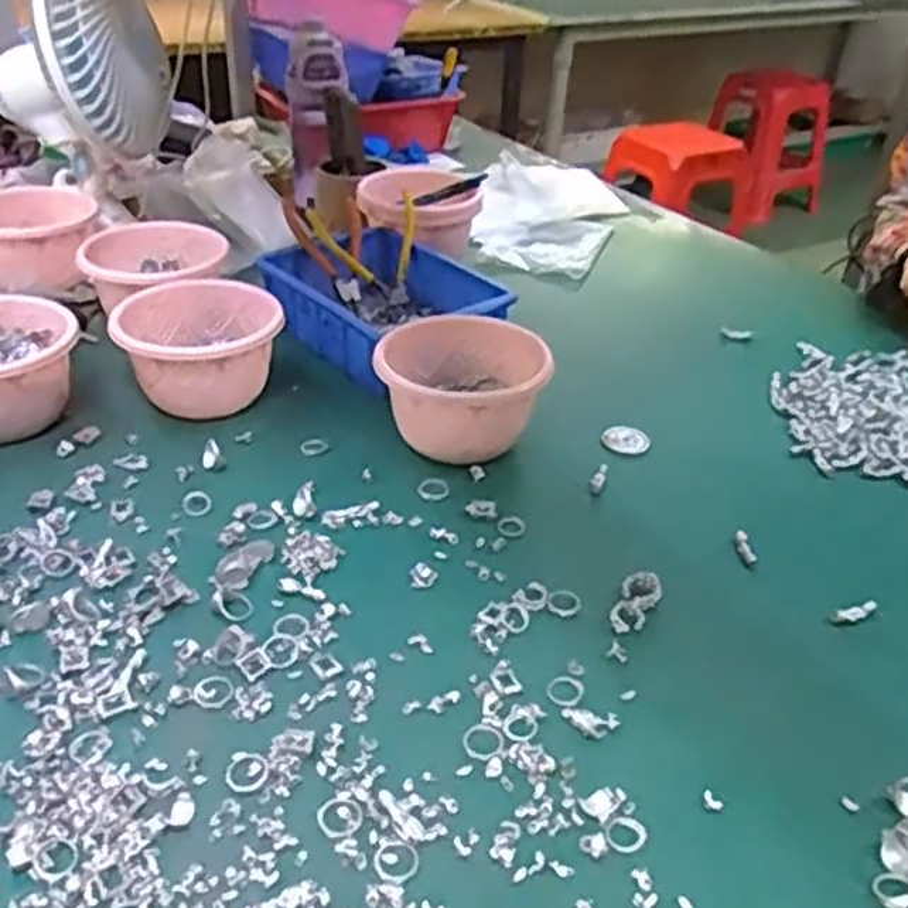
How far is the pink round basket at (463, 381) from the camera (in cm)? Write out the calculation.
Opposite edges: (372, 366), (555, 366)
True size ≈ 16.0 cm
Size in pixels = 555 − 372 = 183 px
Focal length ≈ 930 px
Depth = focal length × true size ÷ size in pixels = 930 × 16.0 ÷ 183 = 81.3 cm
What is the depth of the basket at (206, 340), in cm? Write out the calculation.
Opposite edges: (106, 323), (285, 323)
True size ≈ 16.5 cm
Size in pixels = 285 − 106 = 179 px
Depth = focal length × true size ÷ size in pixels = 930 × 16.5 ÷ 179 = 85.7 cm
